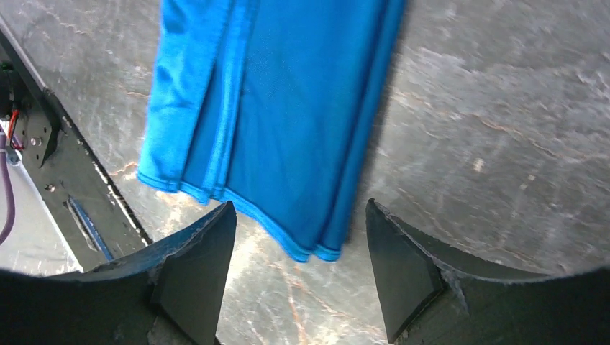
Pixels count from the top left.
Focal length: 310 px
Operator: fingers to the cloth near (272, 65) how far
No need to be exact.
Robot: Something like 9 centimetres.
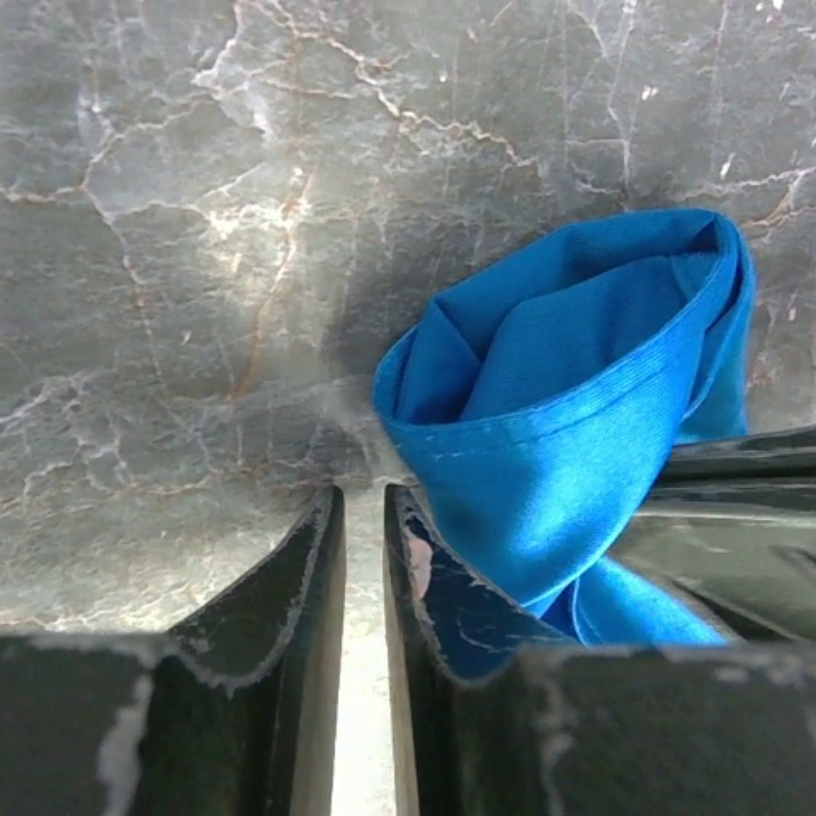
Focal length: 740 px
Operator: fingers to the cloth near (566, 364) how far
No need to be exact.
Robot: Something like 5 centimetres.
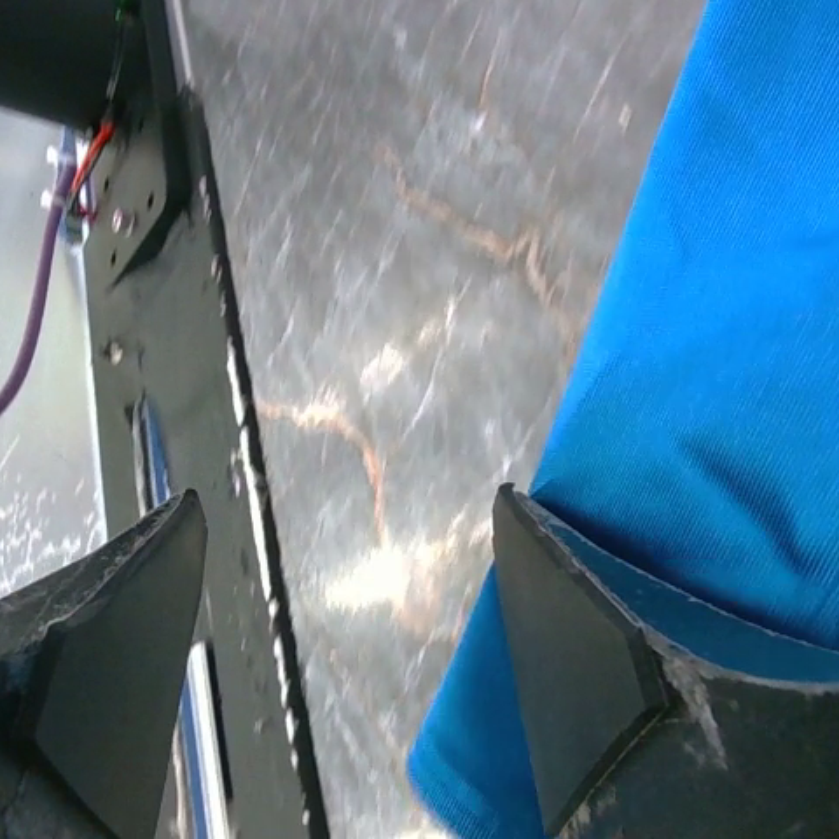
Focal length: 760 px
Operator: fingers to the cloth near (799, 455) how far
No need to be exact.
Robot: Something like 8 centimetres.
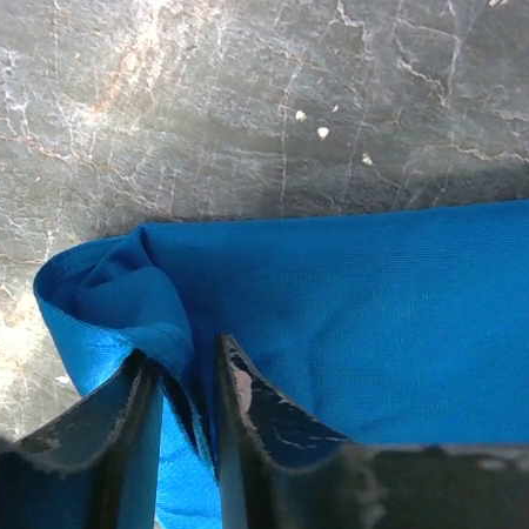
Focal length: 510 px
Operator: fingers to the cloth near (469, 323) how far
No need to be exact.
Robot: Something like 8 centimetres.
